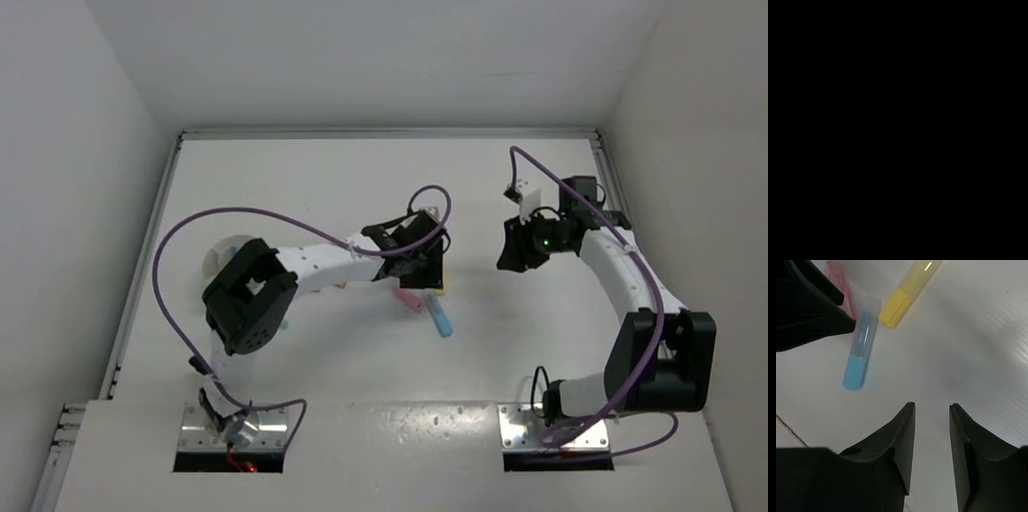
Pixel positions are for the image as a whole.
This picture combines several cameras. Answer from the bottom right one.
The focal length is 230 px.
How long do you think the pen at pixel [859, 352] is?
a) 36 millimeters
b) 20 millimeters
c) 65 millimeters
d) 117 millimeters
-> d) 117 millimeters
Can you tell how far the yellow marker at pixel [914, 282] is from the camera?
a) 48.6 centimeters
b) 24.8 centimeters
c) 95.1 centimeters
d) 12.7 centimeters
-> b) 24.8 centimeters
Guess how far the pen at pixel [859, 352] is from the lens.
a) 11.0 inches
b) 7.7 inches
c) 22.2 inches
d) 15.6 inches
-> a) 11.0 inches
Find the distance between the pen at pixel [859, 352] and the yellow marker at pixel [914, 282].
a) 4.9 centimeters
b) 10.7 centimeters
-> b) 10.7 centimeters
